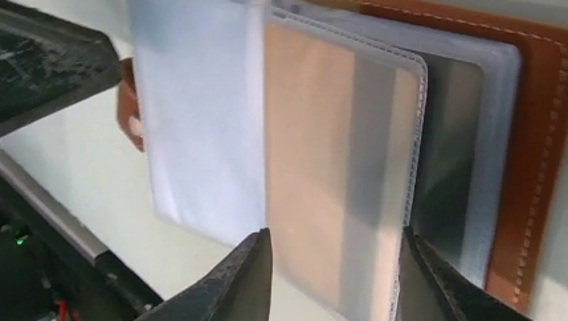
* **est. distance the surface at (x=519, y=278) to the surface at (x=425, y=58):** 6 cm
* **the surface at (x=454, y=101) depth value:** 13 cm
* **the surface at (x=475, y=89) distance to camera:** 12 cm
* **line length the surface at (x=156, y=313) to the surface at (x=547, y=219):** 9 cm
